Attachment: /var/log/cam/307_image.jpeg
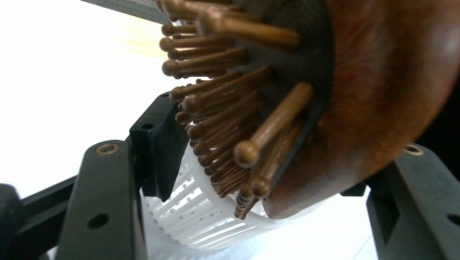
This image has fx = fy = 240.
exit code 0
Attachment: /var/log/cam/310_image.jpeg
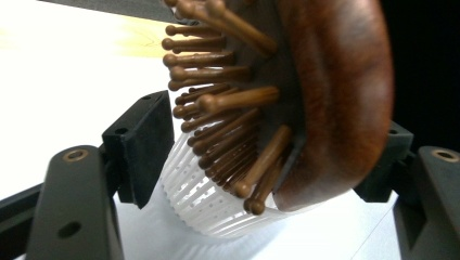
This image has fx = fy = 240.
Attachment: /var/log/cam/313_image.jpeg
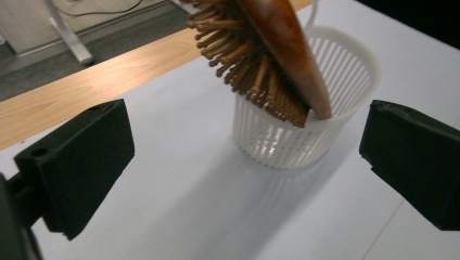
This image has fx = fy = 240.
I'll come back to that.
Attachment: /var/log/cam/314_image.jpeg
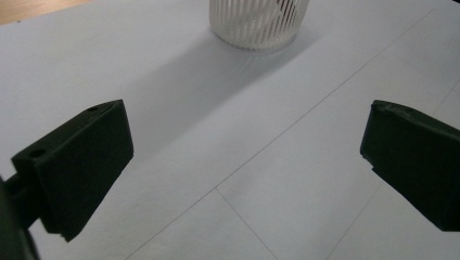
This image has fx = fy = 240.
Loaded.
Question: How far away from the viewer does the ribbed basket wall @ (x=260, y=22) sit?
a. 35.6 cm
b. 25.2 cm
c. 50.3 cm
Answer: b

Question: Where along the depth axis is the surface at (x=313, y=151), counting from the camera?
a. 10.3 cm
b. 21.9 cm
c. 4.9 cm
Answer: b

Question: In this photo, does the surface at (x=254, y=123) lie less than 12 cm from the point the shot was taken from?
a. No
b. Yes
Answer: a

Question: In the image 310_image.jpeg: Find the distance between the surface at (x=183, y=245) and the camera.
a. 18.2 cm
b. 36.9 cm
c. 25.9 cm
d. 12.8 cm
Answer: a

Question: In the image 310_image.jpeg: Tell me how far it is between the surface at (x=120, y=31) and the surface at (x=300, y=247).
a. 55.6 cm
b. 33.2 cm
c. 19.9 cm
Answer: b

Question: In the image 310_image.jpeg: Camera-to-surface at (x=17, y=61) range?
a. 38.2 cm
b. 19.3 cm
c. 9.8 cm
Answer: b

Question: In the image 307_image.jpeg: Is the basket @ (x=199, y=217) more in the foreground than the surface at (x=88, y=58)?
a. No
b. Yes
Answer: b

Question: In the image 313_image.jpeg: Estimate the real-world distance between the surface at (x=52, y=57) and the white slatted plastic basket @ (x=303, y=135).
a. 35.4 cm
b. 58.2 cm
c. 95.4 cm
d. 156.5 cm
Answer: d

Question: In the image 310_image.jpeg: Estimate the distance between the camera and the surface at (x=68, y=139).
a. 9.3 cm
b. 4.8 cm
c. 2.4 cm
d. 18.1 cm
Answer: d

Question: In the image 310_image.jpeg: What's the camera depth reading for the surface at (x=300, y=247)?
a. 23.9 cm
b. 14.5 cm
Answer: a

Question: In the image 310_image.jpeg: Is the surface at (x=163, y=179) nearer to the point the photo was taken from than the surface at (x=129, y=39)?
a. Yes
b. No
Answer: a

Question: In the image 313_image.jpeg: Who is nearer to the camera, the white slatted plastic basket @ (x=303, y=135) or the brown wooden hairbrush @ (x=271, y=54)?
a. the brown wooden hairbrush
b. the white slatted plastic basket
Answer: a

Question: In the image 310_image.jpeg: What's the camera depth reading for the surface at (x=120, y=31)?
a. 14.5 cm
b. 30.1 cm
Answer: b

